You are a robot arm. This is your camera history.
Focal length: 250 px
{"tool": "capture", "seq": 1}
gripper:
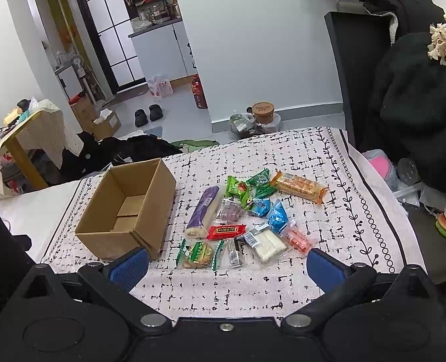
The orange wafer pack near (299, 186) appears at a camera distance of 0.45 metres.
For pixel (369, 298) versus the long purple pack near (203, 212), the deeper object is the long purple pack near (203, 212).
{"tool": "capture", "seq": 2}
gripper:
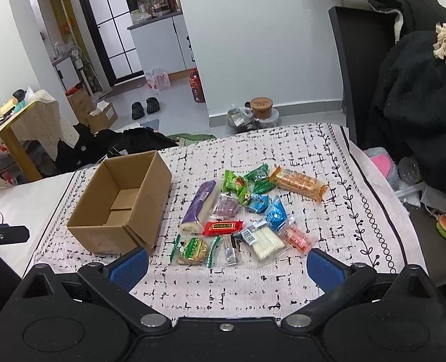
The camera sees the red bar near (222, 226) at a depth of 0.42 metres.
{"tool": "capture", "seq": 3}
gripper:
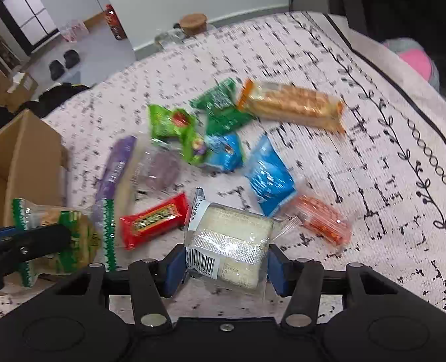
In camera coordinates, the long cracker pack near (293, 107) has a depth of 0.21 metres.
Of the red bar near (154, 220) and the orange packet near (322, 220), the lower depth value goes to the orange packet.
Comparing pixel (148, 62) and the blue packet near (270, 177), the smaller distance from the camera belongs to the blue packet near (270, 177).
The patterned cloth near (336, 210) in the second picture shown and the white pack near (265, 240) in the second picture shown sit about 0.14 metres from each other.
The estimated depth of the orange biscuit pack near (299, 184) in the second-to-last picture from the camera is 0.43 metres.
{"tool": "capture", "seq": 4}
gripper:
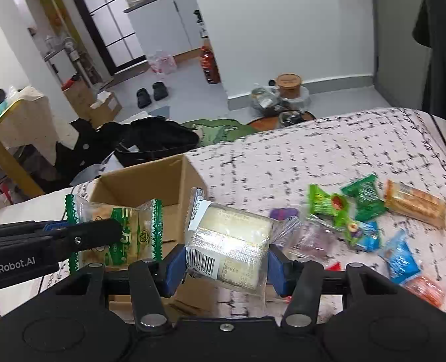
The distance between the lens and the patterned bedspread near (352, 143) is 0.37 metres.
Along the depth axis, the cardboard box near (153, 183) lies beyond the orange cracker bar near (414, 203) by 0.13 metres.
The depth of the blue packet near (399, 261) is 0.21 metres.
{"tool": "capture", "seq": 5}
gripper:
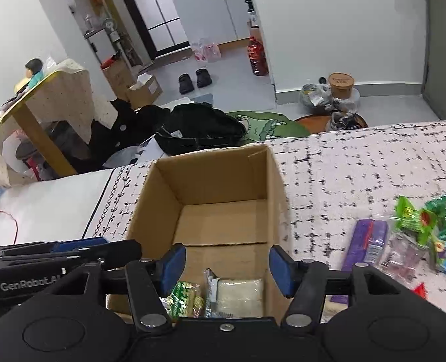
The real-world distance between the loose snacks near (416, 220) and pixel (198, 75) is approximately 1.81 metres.
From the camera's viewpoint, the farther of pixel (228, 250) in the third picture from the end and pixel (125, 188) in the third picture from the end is pixel (125, 188) in the third picture from the end.
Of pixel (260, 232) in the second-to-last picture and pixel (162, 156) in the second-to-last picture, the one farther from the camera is pixel (162, 156) in the second-to-last picture.
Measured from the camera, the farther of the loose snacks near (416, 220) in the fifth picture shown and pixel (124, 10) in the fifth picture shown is pixel (124, 10) in the fifth picture shown.
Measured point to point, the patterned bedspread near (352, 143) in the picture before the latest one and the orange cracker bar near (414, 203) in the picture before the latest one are 0.16 metres apart.
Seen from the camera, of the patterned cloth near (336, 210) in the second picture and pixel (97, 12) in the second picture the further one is pixel (97, 12) in the second picture.
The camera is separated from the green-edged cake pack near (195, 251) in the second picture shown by 0.39 metres.
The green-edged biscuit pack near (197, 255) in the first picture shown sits 0.41 metres from the camera.
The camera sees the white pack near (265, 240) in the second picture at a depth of 0.37 metres.
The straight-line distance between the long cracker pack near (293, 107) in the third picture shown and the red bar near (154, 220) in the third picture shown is 0.16 metres.
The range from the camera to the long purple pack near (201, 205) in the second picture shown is 0.46 metres.
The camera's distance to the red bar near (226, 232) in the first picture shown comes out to 0.43 metres.
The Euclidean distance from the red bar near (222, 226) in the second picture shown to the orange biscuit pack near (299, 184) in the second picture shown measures 0.16 metres.
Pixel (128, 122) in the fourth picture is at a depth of 1.65 metres.
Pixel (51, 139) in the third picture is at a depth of 0.27 metres.
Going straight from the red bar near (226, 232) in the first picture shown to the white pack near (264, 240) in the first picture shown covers 0.08 metres.
